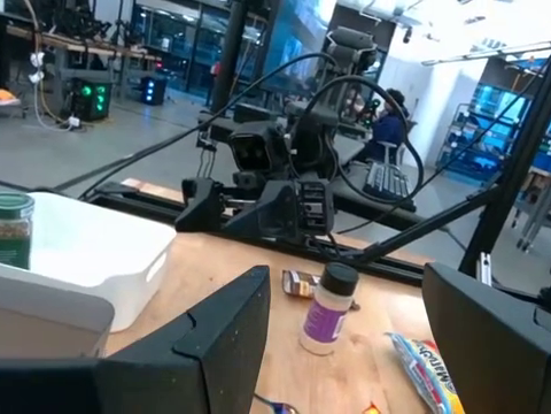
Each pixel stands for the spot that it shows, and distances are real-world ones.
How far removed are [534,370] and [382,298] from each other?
0.62 meters

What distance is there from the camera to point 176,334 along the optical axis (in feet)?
0.22

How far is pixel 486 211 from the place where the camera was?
675mm

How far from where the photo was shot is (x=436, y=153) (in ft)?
16.93

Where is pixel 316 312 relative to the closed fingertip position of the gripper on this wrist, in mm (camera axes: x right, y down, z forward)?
(31, 110, 349)

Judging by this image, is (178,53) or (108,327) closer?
(108,327)

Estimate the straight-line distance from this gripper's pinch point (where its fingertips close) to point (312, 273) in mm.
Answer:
570

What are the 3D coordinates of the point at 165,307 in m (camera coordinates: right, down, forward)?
(-0.137, 0.127, 0.483)

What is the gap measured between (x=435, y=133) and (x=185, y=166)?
136.76 inches

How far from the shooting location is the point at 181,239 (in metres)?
0.67

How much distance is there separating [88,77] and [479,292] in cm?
516.9

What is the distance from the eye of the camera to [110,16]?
16.619ft

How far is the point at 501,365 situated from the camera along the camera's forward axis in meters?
0.07

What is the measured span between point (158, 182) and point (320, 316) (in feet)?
10.02

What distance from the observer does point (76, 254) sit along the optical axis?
52.8 centimetres

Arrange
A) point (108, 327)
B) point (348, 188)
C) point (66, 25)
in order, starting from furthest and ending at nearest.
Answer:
1. point (66, 25)
2. point (348, 188)
3. point (108, 327)

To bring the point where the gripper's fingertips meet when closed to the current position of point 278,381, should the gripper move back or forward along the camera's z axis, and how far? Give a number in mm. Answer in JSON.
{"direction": "forward", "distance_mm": 302}

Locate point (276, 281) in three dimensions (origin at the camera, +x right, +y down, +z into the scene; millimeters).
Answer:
(2, 121, 609)

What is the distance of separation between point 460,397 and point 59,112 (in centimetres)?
494.4

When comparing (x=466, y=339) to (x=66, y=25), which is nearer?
(x=466, y=339)

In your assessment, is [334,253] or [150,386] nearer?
[150,386]

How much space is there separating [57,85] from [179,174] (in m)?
1.88

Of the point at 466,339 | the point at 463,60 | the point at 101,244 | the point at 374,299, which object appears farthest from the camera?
the point at 463,60

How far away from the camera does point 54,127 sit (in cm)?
401.6

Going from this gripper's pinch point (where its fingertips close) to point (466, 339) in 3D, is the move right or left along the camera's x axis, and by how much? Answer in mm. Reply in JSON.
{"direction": "right", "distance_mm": 22}

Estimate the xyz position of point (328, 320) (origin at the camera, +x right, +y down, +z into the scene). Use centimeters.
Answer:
(6.6, 13.8, 44.8)

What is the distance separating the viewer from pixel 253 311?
8.5 centimetres
